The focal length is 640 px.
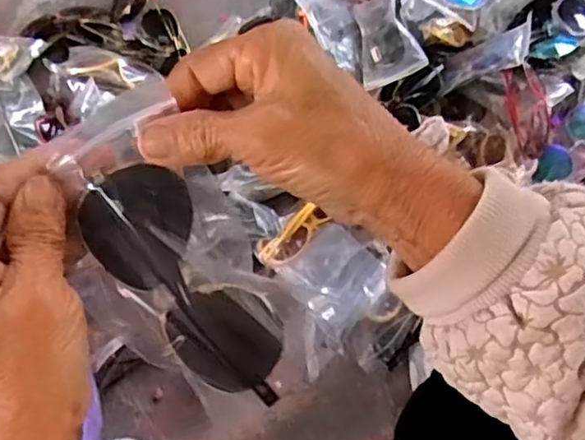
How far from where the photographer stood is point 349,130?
24.8 cm

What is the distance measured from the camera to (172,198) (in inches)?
11.52

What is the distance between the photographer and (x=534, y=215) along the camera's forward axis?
0.26 m

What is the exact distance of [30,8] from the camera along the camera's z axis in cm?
99.1

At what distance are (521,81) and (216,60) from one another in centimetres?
65.0

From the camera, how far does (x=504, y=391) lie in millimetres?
265

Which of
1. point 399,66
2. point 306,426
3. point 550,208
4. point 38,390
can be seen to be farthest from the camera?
point 399,66

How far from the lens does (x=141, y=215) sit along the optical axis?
28.3 cm

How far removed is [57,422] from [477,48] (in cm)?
75.8

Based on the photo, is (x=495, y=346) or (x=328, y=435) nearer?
(x=495, y=346)

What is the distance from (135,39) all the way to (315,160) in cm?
77.6

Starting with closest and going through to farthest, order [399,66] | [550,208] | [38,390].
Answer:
[38,390]
[550,208]
[399,66]

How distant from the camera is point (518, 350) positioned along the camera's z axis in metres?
0.25

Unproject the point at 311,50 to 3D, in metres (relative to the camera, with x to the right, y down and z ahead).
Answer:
(0.008, -0.067, 0.259)

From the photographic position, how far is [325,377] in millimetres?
755

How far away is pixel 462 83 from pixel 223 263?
39.9 cm

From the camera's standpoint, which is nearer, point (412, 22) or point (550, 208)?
point (550, 208)

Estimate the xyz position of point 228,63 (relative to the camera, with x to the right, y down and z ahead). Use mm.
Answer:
(-26, -64, 266)

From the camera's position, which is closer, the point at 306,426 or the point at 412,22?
the point at 306,426

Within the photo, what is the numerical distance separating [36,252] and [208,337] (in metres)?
0.09

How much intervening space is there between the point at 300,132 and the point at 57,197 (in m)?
0.10

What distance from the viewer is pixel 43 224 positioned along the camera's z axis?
26.0cm

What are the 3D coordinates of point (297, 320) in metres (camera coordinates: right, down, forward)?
(0.005, 0.120, 0.769)
